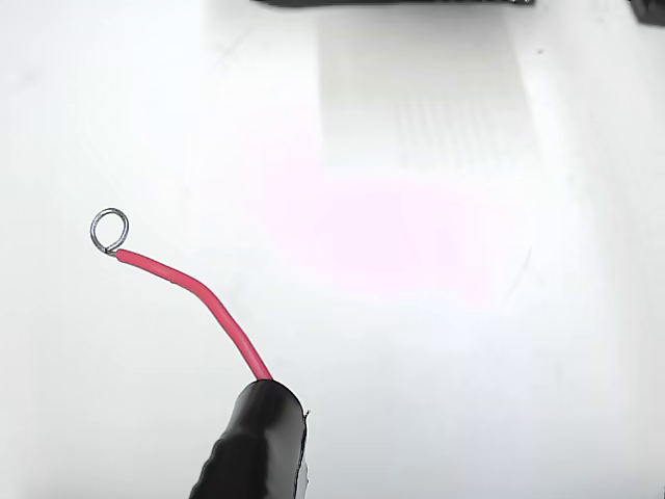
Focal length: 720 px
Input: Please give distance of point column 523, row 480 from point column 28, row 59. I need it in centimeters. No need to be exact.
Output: 31 cm
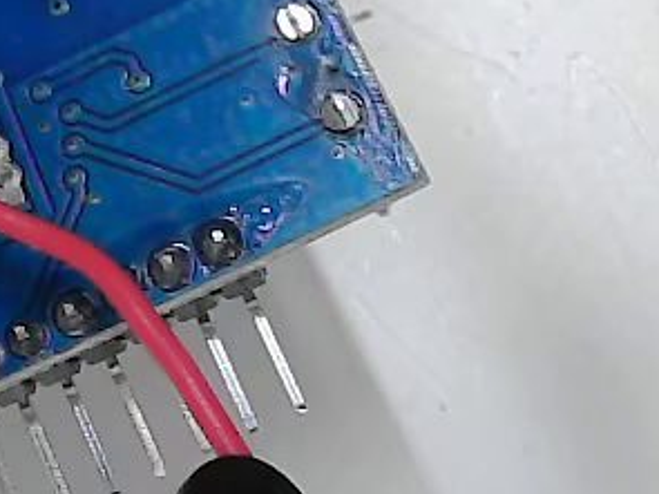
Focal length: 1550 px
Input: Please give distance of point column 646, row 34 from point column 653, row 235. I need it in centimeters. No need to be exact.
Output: 3 cm
